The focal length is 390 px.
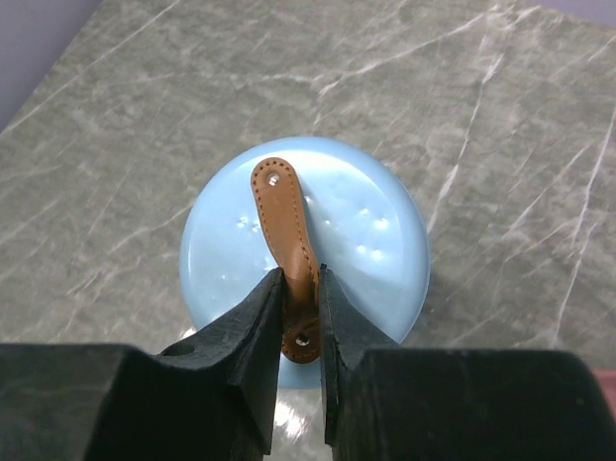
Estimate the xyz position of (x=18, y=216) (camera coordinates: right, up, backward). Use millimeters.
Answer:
(-311, 15, -418)

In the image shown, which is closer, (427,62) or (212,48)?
(427,62)

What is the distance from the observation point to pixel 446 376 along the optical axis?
0.03 meters

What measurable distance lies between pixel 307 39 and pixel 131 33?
215 millimetres

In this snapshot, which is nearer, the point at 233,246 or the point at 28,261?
the point at 233,246

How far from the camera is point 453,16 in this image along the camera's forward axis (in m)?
0.35

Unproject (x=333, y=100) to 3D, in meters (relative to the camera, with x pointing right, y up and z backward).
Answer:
(0.023, 0.121, -0.361)

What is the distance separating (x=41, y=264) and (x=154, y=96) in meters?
0.21

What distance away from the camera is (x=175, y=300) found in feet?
1.14

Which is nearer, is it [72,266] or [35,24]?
[72,266]

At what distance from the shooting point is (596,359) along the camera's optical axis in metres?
0.26

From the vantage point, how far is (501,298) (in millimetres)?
285

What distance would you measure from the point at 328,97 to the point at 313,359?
0.28 metres

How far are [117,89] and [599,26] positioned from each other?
1.535 feet

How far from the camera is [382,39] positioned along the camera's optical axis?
36.4cm

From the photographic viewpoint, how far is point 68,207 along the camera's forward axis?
40.5cm

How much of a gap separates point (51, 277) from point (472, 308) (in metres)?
0.39

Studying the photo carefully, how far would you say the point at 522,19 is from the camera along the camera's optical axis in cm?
33.5

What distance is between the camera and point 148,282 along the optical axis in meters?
0.36

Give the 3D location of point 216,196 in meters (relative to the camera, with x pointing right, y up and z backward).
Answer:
(-0.040, 0.015, -0.169)

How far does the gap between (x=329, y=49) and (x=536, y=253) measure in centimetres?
26.0

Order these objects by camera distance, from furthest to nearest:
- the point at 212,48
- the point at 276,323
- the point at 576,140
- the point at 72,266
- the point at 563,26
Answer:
1. the point at 212,48
2. the point at 72,266
3. the point at 563,26
4. the point at 576,140
5. the point at 276,323

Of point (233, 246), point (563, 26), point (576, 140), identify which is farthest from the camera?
point (563, 26)
